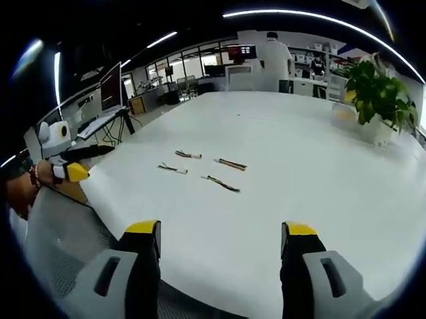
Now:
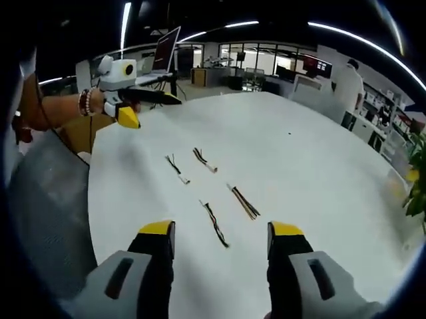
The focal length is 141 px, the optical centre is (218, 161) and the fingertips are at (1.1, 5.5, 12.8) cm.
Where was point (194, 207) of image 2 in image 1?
[200, 182]
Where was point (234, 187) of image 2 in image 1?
[220, 159]
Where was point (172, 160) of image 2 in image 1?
[164, 166]
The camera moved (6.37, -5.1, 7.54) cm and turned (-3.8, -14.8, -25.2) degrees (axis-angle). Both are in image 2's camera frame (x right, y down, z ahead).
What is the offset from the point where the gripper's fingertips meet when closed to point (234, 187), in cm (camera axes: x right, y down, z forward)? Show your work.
Same point in image 1: (220, 159)
Lens distortion: small
Corrected for the turn = (220, 159) rotated by (3.8, 14.8, 25.2) degrees = (259, 159)
Parallax in y = 159 - 187 = -28 px
Pixels from centre = 159 - 161 = -2 px
Depth = (focal length * move down - pixels from centre * move ahead) / parallax = (141 * (-5.1) - (-2) * 7.54) / (-28) = (-719.1 - (-15.08)) / (-28) = -704.02 / (-28) = 25.1 cm
Right of the camera: about 3.0 cm
Down from the camera: about 4.8 cm
From the fingertips = (right, down, depth) - fingertips = (3.0, 4.8, 25.1) - (1.1, 5.5, 12.8) = (1.9, -0.7, 12.3) cm
Between the fingers? no
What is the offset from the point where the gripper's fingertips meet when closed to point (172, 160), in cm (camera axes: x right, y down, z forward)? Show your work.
Same point in image 1: (164, 166)
Lens distortion: small
Corrected for the turn = (164, 166) rotated by (3.8, 14.8, 25.2) degrees = (206, 142)
Parallax in x = 206 - 172 = 34 px
Pixels from centre = 206 - 218 = -12 px
Depth = (focal length * move right - pixels from centre * move ahead) / parallax = (141 * 6.37 - (-12) * 7.54) / 34 = (898.17 - (-90.48)) / 34 = 988.65 / 34 = 29.1 cm
Right of the camera: about -9.9 cm
Down from the camera: about -0.1 cm
From the fingertips = (right, down, depth) - fingertips = (-9.9, -0.1, 29.1) - (1.1, 5.5, 12.8) = (-11.0, -5.6, 16.3) cm
Between the fingers? no
